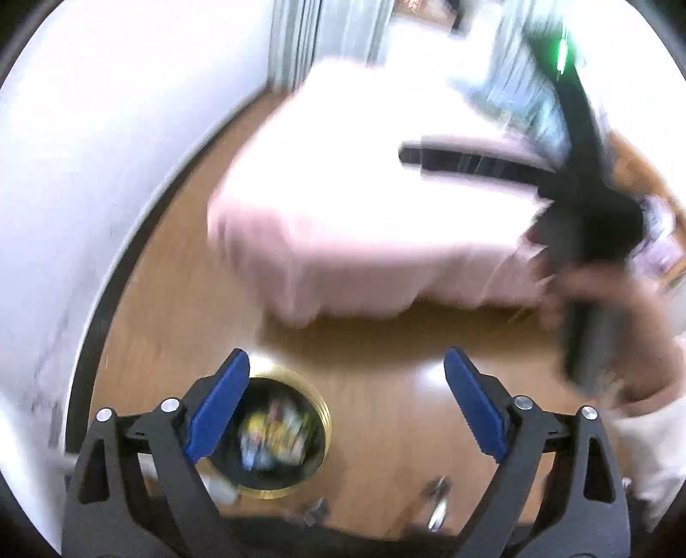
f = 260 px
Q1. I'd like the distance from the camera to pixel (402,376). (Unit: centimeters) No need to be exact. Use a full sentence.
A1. The camera is separated from pixel (402,376) by 71 centimeters.

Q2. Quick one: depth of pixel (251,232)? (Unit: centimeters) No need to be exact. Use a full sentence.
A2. Pixel (251,232) is at a depth of 44 centimeters.

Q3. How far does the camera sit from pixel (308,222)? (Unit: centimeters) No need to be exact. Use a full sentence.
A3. Along the camera's viewing axis, pixel (308,222) is 46 centimeters out.

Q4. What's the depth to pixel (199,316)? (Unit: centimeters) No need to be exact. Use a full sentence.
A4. Pixel (199,316) appears at a camera distance of 75 centimeters.

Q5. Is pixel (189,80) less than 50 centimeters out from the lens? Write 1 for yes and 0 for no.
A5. 0

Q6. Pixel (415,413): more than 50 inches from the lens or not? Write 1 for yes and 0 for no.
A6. 0

